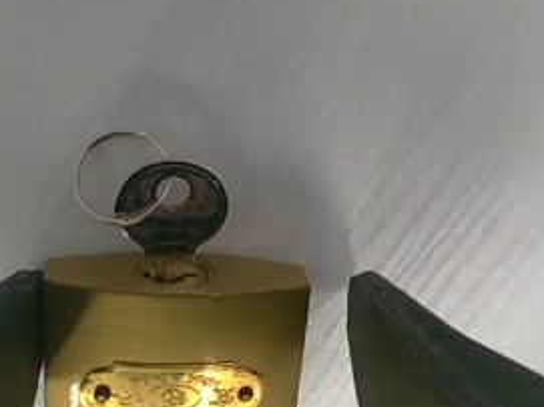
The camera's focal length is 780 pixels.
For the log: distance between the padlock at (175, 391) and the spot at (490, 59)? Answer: approximately 3.3 inches
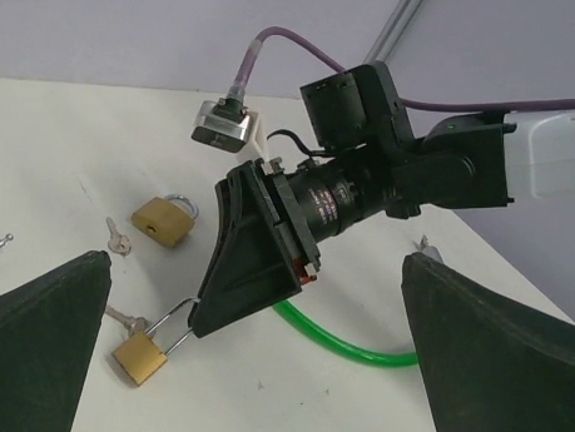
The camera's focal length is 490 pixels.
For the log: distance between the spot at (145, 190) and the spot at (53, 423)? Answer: approximately 15.7 inches
